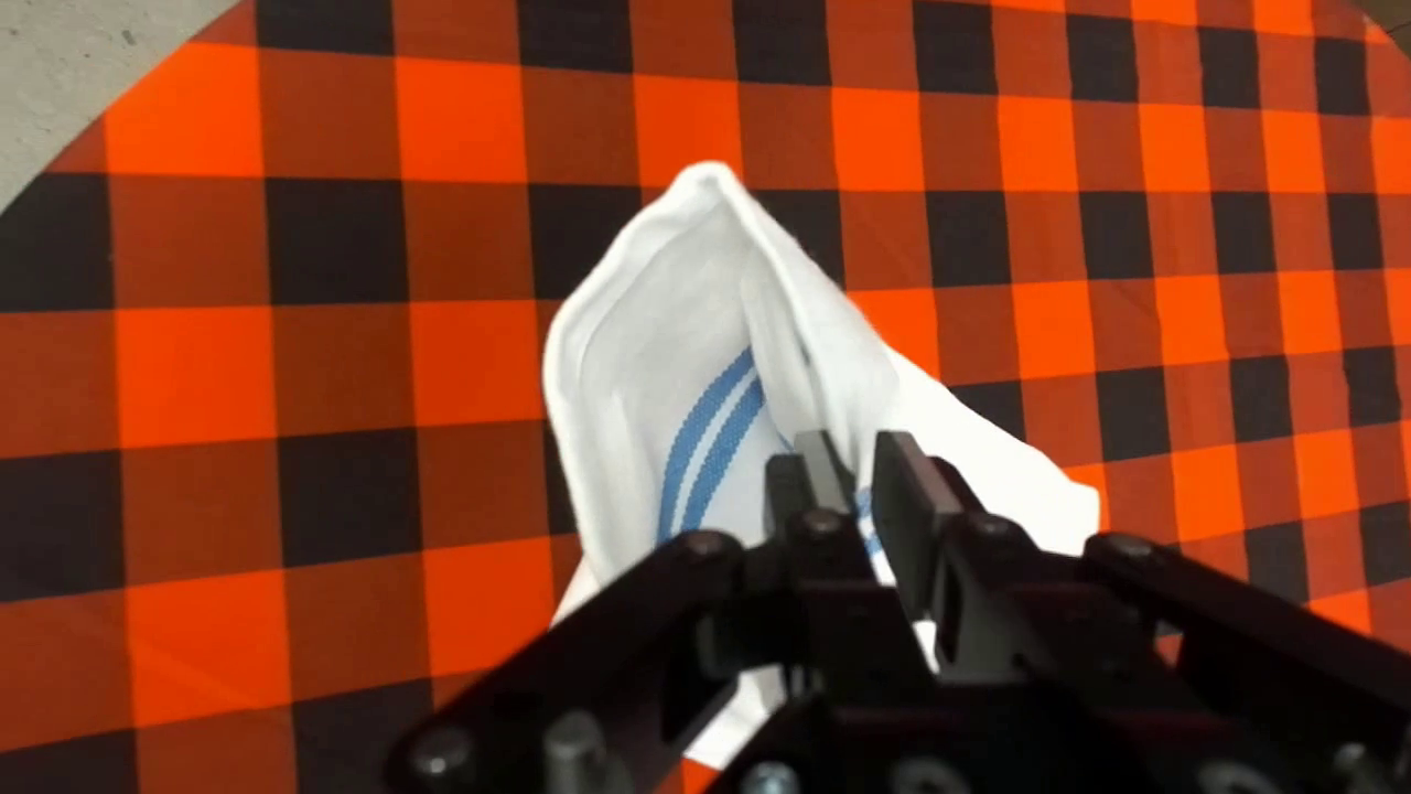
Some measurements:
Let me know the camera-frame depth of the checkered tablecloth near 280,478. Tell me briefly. I'd say 24.5 centimetres.
